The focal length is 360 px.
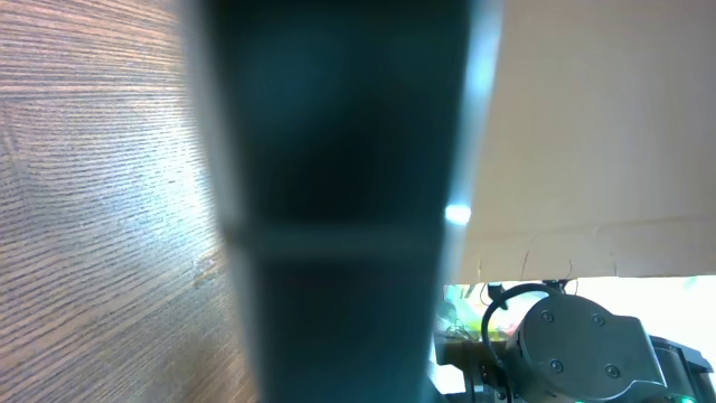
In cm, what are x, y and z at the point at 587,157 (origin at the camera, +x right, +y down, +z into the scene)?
(54.3, -10.8, 85.5)

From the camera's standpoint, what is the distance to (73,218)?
150 mm

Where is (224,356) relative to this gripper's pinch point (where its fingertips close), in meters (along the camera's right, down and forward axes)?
(-0.082, 0.061, 0.126)

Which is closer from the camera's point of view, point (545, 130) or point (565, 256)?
point (545, 130)

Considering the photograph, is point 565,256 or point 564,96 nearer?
point 564,96

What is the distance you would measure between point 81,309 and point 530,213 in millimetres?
947

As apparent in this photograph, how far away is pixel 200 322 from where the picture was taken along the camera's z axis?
0.21 meters

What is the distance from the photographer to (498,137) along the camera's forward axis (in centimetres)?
89.3

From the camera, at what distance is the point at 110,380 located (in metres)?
0.16

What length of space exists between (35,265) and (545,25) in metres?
0.96

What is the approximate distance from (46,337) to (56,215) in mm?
47

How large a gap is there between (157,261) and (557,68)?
912 mm

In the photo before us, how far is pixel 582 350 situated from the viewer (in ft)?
0.66

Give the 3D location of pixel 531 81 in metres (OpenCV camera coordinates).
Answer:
(0.403, -0.283, 0.841)

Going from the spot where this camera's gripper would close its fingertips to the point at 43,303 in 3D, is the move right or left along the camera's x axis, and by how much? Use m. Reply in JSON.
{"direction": "left", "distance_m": 0.119}

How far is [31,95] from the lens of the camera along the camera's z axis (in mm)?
140

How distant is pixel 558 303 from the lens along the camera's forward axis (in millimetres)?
216

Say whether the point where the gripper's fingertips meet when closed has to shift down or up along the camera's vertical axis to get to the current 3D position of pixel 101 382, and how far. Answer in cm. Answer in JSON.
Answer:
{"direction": "down", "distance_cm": 4.3}

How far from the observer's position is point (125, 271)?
0.552 ft

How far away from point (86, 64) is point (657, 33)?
1020 mm

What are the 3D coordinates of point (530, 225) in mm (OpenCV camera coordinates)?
(440, 59, 926)

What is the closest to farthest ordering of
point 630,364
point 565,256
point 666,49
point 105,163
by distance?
1. point 105,163
2. point 630,364
3. point 666,49
4. point 565,256

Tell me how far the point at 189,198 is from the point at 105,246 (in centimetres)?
5.4

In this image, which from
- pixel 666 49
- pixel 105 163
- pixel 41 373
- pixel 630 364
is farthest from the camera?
pixel 666 49

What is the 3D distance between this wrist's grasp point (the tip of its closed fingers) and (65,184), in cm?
13.7

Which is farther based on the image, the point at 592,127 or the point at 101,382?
the point at 592,127

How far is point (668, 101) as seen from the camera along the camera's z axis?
78.9 centimetres
